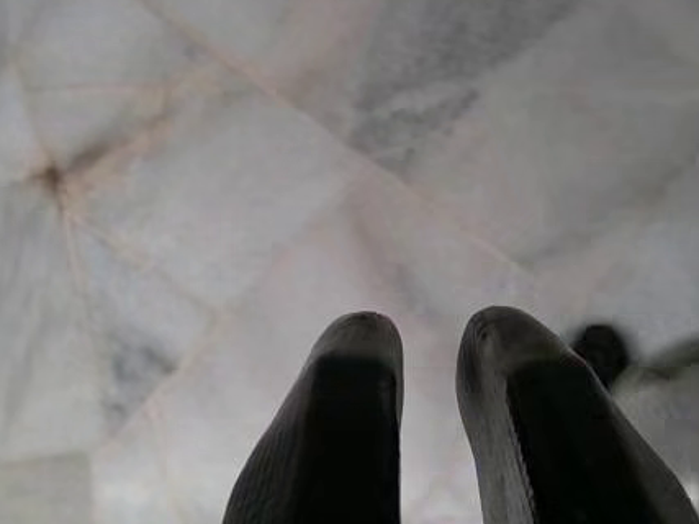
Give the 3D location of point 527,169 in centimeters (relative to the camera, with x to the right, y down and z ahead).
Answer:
(17.8, -9.2, 65.5)

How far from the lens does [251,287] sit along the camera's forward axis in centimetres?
72.4

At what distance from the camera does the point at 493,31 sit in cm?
66.9

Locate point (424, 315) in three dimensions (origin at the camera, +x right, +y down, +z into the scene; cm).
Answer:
(7.7, 5.5, 67.6)

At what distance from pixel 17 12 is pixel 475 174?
0.613m

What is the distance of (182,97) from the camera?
2.483 feet

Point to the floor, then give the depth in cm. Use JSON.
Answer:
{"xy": [182, 141], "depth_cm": 75.3}

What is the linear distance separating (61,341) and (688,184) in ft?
2.302

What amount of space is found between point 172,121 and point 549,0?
42.3cm

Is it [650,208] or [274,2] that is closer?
[650,208]

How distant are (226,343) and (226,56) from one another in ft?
1.034

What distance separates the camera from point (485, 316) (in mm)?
100

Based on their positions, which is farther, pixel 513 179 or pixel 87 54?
pixel 87 54

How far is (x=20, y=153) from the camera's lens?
82.5 centimetres

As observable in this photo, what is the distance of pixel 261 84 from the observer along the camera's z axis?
2.393ft

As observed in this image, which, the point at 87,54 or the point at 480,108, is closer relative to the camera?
the point at 480,108

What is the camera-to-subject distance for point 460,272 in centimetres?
66.8

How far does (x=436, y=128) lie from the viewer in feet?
2.230
